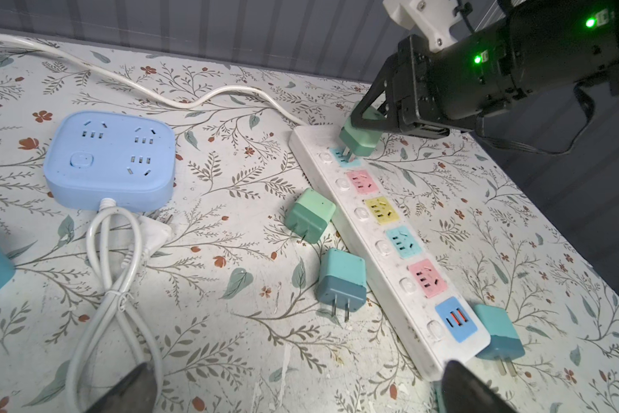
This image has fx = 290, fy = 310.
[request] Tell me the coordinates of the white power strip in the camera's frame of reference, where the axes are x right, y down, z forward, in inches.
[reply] (3.8, 1.1, 12.0)
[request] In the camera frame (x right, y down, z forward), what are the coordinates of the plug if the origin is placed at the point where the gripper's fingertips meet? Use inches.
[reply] (2.8, -5.1, 9.2)
